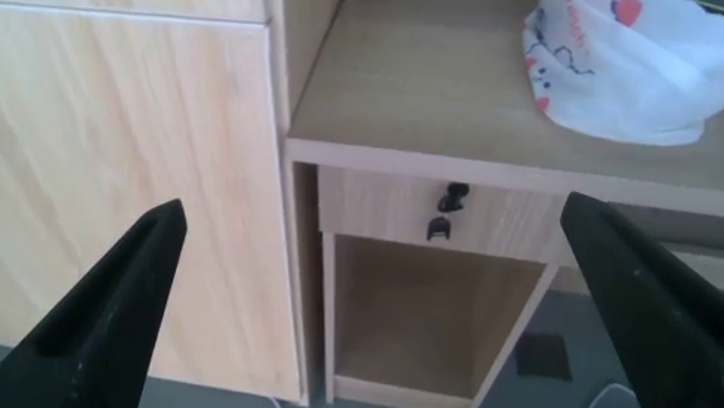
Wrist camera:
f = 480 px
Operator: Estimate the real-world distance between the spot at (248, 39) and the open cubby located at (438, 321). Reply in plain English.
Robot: My estimate is 0.73 meters.
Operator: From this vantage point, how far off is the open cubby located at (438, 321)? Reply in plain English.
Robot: 0.98 meters from the camera.
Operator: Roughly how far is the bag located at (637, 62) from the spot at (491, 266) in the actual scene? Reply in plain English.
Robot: It comes to 0.51 meters.
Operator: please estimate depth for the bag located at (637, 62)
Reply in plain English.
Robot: It's roughly 0.44 meters from the lens.
